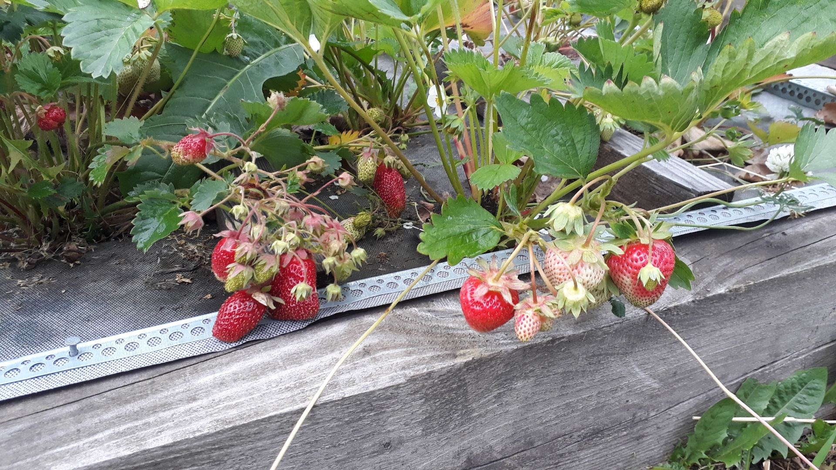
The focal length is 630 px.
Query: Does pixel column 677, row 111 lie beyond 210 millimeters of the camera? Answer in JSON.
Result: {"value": true}
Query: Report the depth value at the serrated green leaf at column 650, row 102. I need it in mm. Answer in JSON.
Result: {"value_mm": 266}
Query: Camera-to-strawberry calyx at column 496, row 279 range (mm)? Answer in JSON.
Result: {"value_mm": 307}
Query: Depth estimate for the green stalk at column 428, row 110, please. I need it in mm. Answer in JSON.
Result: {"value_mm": 388}
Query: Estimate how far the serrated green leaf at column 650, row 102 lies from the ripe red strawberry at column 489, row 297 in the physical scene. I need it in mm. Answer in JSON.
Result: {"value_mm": 114}
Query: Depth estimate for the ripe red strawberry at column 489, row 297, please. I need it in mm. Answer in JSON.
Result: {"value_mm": 305}
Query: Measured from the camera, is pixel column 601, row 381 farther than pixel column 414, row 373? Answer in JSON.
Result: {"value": true}
